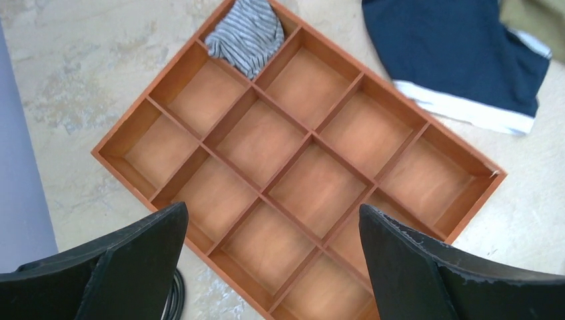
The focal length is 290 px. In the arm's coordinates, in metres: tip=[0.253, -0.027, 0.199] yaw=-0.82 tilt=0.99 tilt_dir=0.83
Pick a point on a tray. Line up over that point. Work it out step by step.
Tray: at (250, 163)
Going straight down, the gripper lands at: (296, 205)
Gap right in the picture ≈ -0.055 m
Gap up in the picture ≈ 0.050 m
Picture right, in the arm's axes = (cos(yaw), sin(yaw)) = (cos(-0.82), sin(-0.82)) = (0.682, -0.731)
Picture up, in the arm's axes = (-sin(yaw), cos(yaw)) = (0.731, 0.682)
Move = gap right × picture right + gap up × picture up = -0.055 × (0.682, -0.731) + 0.050 × (0.731, 0.682) = (-0.001, 0.074) m
Goal = tip + move = (0.253, -0.027) + (-0.001, 0.074) = (0.252, 0.047) m
Distance to move = √((-0.001)² + 0.074²) = 0.074 m
Already lined up (within 0.02 m)? 0.074 ≥ 0.02, so no
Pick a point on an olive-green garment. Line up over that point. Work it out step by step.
Olive-green garment: at (530, 16)
Going straight down, the gripper lands at: (296, 205)
Gap right in the picture ≈ 0.265 m
Gap up in the picture ≈ 0.214 m
Picture right, in the arm's axes = (cos(yaw), sin(yaw)) = (cos(-0.82), sin(-0.82)) = (0.682, -0.731)
Picture up, in the arm's axes = (-sin(yaw), cos(yaw)) = (0.731, 0.682)
Move = gap right × picture right + gap up × picture up = 0.265 × (0.682, -0.731) + 0.214 × (0.731, 0.682) = (0.337, -0.048) m
Goal = tip + move = (0.253, -0.027) + (0.337, -0.048) = (0.590, -0.075) m
Distance to move = √(0.337² + (-0.048)²) = 0.340 m
Already lined up (within 0.02 m)? 0.340 ≥ 0.02, so no
